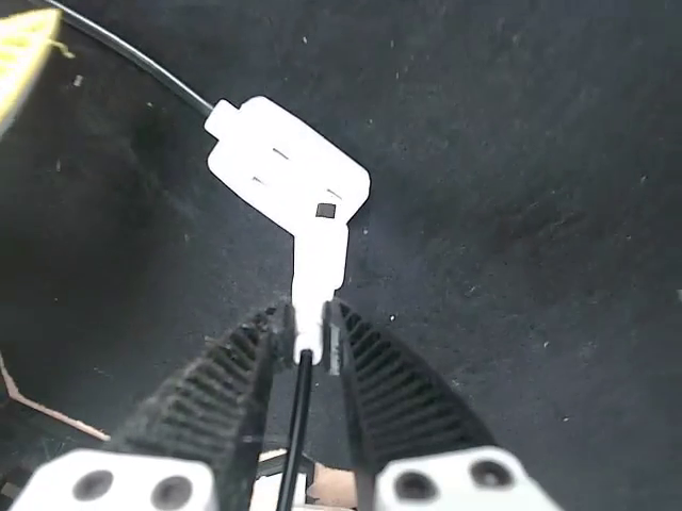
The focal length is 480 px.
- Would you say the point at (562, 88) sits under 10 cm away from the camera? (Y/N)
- N
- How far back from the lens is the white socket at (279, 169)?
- 15.4 cm
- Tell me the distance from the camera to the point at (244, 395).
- 9.2 cm
